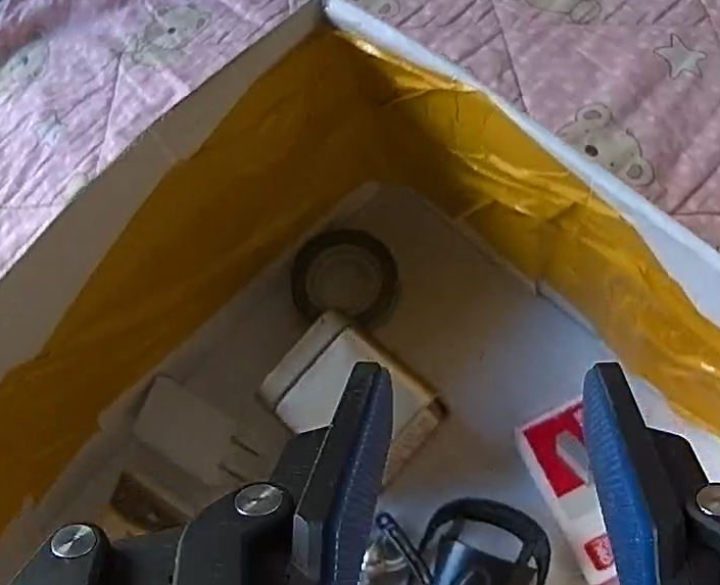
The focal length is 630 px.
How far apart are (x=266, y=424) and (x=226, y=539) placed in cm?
19.7

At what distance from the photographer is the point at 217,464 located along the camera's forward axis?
25.5 centimetres

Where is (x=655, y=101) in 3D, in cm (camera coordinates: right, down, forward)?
(14.8, -9.6, 28.3)

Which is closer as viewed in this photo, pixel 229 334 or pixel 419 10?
pixel 229 334

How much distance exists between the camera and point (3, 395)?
0.209 m

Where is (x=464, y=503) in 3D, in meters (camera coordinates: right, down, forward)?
(0.036, 0.079, 0.222)

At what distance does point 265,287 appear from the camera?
28.3 cm

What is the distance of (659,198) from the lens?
0.266m

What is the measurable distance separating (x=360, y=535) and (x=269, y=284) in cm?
20.5

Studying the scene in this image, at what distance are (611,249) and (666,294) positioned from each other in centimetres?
2.1

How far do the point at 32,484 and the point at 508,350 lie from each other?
222 mm

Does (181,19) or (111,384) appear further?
(181,19)

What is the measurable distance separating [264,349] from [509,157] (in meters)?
0.148

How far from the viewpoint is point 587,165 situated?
15.1cm

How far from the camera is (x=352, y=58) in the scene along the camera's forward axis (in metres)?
0.204

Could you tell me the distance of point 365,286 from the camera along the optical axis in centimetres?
27.7

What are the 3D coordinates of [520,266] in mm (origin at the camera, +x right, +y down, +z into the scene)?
(64, -10, 246)

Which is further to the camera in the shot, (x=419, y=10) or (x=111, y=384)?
(x=419, y=10)

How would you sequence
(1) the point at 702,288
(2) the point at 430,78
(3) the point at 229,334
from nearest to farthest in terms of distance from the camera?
1. (1) the point at 702,288
2. (2) the point at 430,78
3. (3) the point at 229,334

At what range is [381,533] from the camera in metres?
0.239

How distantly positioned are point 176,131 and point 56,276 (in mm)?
64

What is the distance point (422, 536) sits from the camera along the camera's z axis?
237 mm

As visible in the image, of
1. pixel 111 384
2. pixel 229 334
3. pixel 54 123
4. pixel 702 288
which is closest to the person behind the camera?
pixel 702 288
